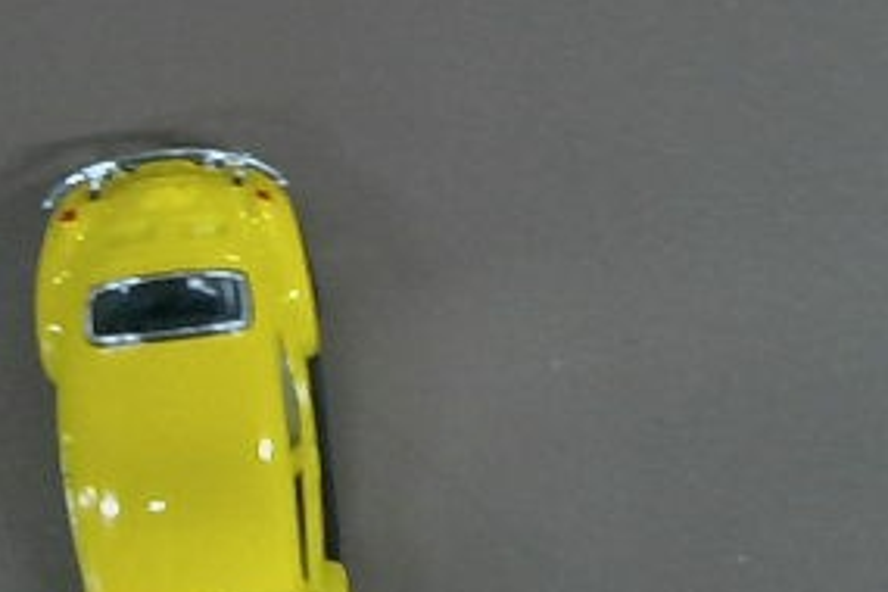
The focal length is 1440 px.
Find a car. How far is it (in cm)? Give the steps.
Position in the image: (179, 334)
Endpoints: (65, 479), (322, 451)
Span in the image = √((322 − 65)² + (479 − 451)²) = 259 px
True span ≈ 4.1 cm
Depth = focal length × true span ÷ span in the image = 1440 × 4.1 ÷ 259 = 22.8 cm
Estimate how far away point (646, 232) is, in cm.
27.0
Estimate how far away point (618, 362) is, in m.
0.271
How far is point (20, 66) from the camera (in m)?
0.258
